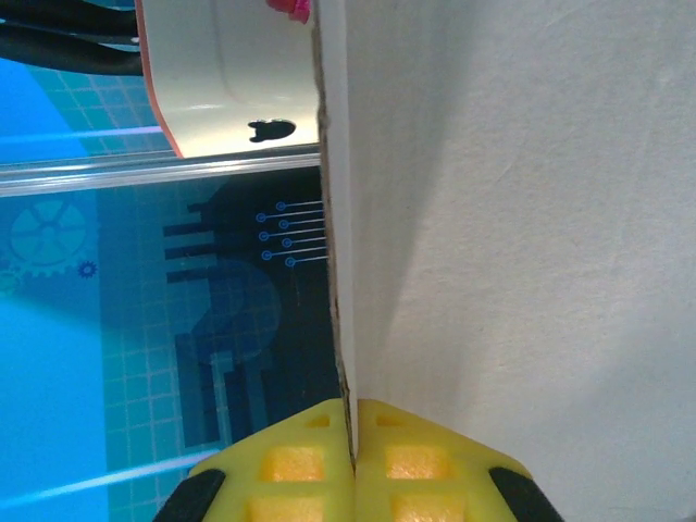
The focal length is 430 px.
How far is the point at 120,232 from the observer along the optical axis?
726mm

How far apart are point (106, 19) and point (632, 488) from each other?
0.430 m

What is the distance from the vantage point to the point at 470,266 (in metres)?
0.085

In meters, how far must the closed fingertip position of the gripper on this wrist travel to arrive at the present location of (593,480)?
0.081

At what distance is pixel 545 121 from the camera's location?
0.075 meters

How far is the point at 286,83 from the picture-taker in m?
0.312

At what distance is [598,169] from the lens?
81 mm

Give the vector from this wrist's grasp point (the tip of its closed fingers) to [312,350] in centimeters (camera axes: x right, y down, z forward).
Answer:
(-6.4, 10.9, 62.7)

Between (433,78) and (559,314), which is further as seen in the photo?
(559,314)

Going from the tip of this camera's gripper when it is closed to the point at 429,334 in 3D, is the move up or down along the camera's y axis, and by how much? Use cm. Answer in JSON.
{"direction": "up", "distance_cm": 2.0}

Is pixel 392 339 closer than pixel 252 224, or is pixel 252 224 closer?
pixel 392 339

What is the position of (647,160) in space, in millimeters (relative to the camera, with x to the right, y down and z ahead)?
(58, -20, 82)

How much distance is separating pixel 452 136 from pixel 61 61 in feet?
1.182

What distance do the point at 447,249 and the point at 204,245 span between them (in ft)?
2.350

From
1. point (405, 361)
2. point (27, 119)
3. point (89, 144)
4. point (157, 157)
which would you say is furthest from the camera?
point (157, 157)

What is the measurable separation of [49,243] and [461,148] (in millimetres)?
814

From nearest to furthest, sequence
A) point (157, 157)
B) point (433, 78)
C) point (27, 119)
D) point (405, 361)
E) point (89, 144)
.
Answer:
point (433, 78) < point (405, 361) < point (27, 119) < point (89, 144) < point (157, 157)

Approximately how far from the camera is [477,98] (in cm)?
7.1

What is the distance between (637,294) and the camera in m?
0.095

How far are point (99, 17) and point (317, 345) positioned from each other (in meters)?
0.533

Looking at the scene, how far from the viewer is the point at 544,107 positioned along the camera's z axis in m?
0.074

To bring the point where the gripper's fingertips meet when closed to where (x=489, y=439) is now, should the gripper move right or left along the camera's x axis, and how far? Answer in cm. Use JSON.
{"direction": "right", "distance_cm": 3.4}

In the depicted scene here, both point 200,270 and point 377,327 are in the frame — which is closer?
point 377,327

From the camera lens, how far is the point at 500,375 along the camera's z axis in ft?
0.322

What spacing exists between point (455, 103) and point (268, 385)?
674 mm

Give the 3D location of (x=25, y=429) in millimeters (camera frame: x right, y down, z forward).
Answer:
(-474, 239, 616)

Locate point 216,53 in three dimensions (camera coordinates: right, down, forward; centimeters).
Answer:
(-9.2, -14.7, 29.4)
